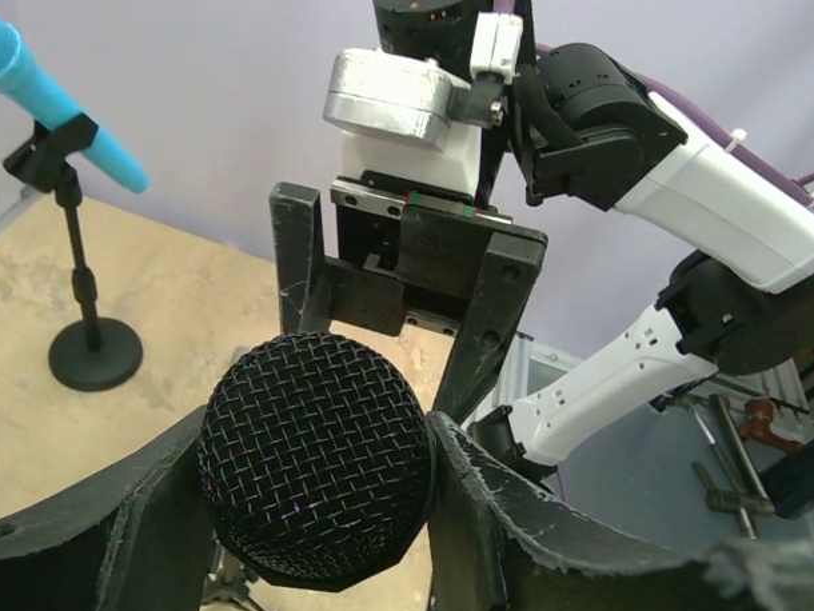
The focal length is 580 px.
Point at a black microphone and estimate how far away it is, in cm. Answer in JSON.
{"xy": [315, 436], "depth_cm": 11.2}
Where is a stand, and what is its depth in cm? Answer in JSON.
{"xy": [96, 347], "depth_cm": 70.7}
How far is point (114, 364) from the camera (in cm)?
70.5
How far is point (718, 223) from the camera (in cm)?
35.3
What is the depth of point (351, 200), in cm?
25.2
